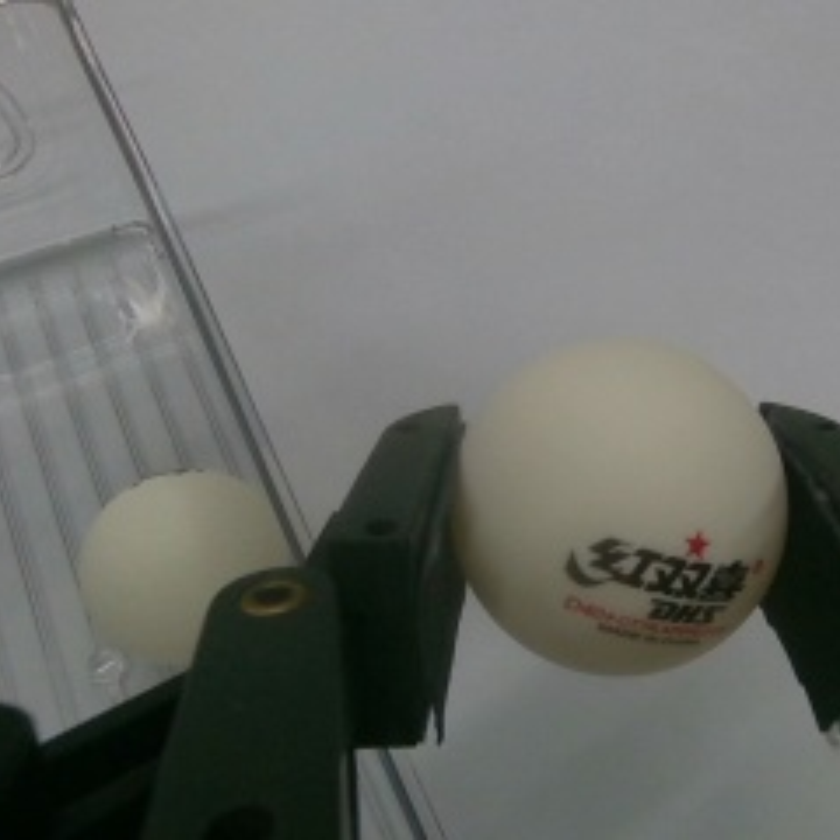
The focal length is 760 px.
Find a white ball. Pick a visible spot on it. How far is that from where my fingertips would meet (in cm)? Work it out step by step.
Where the fingertips would meet: at (600, 470), depth ~ 11.4 cm
White ball: at (187, 533), depth ~ 14.4 cm
Forward = object depth - fingertip depth = 14.4 - 11.4 = 3.0 cm
Right of the fingertips ~ -7.6 cm
Down from the fingertips ~ 1.4 cm
Distance = sqrt(forward**2 + right**2 + down**2) = sqrt(3.0**2 + (-7.6)**2 + 1.4**2) = 8.3 cm
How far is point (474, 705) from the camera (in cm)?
17.5
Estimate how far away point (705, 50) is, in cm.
29.5
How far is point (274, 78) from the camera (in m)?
0.260
